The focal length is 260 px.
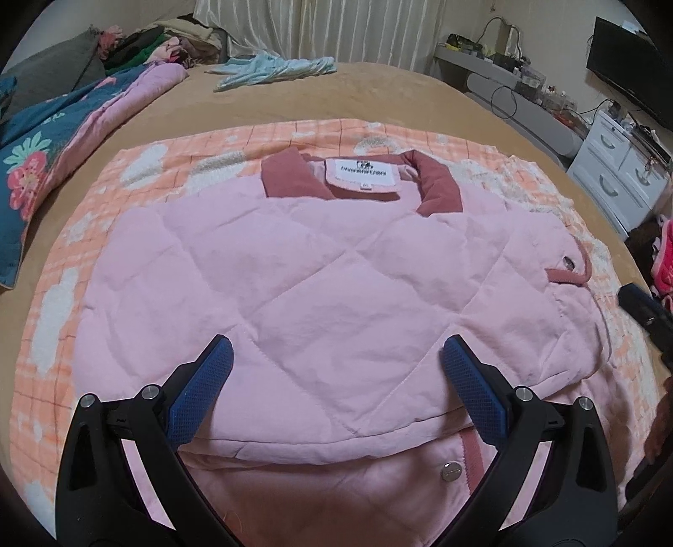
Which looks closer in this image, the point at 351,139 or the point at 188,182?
the point at 188,182

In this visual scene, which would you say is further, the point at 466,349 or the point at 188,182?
the point at 188,182

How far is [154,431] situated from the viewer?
4.5cm

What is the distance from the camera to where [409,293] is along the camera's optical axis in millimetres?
138

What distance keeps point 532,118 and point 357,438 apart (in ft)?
6.14

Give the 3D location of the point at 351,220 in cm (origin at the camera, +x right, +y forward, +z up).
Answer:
(1.0, 16.8, 3.1)

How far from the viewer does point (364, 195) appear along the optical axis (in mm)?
283

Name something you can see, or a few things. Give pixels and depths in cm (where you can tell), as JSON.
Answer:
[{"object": "jacket", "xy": [320, 294], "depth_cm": 13.5}, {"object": "orange blanket", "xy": [55, 320]}, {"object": "bed", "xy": [379, 96], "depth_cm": 63.4}]

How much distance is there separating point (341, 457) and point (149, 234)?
0.20m

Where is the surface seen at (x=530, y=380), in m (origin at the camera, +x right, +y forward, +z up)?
(0.116, 0.111, -0.067)

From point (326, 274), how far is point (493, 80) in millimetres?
2186

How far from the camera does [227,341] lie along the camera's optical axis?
10.6 centimetres

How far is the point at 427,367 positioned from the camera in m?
0.12

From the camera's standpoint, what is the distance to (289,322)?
0.412ft

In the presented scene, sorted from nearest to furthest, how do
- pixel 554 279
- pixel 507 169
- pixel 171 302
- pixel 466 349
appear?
pixel 466 349 < pixel 171 302 < pixel 554 279 < pixel 507 169

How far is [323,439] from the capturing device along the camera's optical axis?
0.310ft

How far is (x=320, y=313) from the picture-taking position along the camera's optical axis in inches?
5.06

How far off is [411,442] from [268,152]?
0.39 m
